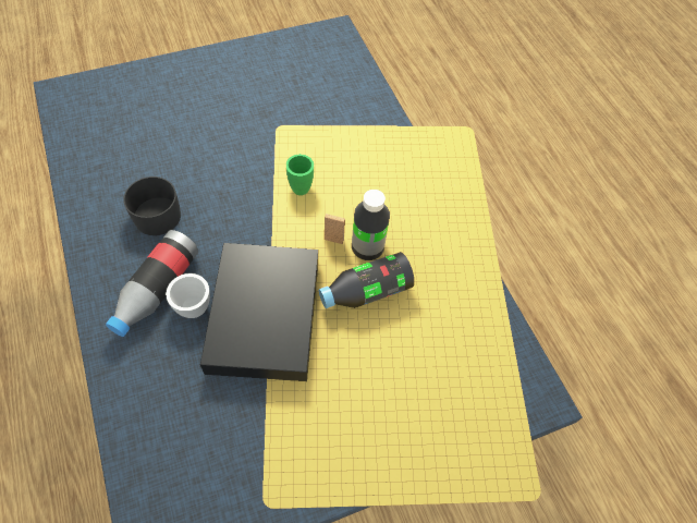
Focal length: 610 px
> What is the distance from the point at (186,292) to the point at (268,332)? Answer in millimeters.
149 mm
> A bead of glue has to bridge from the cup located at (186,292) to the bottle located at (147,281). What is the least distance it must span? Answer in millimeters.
7 mm
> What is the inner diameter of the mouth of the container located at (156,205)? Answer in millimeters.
75 mm
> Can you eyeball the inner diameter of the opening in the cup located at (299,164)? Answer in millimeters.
37 mm
